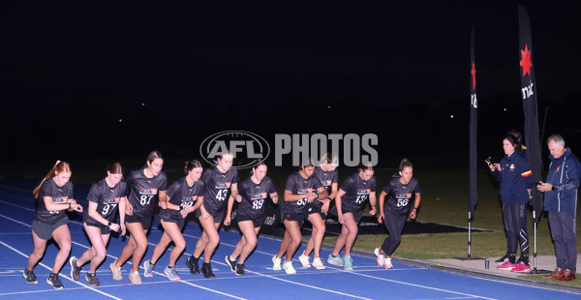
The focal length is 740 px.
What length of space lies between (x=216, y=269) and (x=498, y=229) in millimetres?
8716

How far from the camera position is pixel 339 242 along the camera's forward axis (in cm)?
1189

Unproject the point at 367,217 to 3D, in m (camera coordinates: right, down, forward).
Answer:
(2.10, 1.84, 20.16)

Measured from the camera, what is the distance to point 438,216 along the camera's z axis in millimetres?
21328

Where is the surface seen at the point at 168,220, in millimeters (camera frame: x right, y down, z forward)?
(-1687, 967, 10180)

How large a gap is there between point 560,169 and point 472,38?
3213mm

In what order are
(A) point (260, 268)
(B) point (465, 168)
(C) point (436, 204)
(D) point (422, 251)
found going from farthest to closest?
1. (B) point (465, 168)
2. (C) point (436, 204)
3. (D) point (422, 251)
4. (A) point (260, 268)

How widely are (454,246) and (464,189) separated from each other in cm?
2126

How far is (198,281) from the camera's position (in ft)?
33.7

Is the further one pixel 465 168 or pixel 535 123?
pixel 465 168

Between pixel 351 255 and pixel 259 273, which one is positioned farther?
pixel 351 255

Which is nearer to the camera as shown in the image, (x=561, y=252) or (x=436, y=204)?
(x=561, y=252)

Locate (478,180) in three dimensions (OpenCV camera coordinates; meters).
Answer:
(11.29, 1.83, 44.31)

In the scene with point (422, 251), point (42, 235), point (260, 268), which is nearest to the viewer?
point (42, 235)

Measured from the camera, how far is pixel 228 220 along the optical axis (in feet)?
35.3

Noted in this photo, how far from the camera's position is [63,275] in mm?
10484

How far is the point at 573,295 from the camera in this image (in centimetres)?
930

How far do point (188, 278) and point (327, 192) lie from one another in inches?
112

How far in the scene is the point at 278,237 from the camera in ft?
50.9

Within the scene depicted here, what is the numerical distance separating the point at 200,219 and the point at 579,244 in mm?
8231

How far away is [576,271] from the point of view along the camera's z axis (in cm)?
1108

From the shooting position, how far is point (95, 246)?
9461 millimetres

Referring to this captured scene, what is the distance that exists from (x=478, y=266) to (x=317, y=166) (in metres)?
3.01
